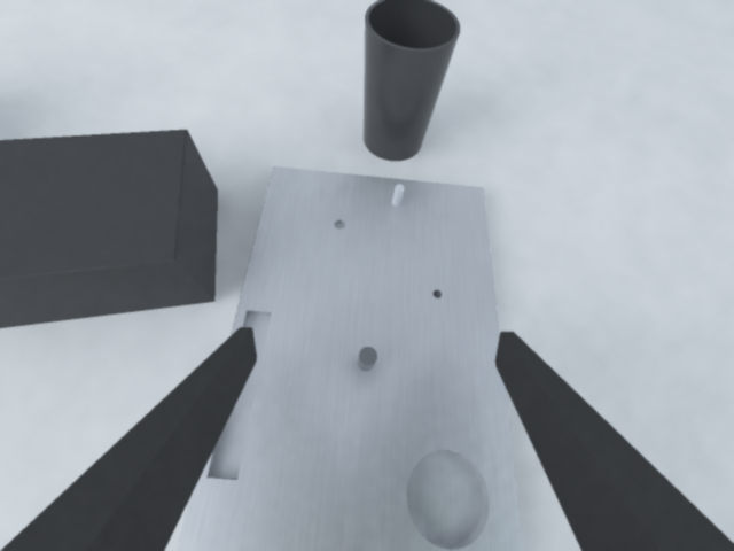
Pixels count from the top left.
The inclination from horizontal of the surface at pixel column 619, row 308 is 0°.
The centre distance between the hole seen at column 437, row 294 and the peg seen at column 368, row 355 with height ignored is 5.6 centimetres.
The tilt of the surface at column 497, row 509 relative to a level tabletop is 0°.
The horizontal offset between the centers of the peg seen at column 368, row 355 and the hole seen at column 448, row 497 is 6.8 centimetres.
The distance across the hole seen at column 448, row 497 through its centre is 3.7 centimetres.
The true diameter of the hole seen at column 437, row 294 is 0.5 centimetres.
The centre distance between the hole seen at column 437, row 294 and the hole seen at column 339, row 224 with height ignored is 7.2 centimetres.
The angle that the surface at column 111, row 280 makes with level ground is 90°.
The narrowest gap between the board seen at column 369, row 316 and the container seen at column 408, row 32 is 2.6 centimetres.
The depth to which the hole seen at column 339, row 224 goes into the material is 0.4 centimetres.
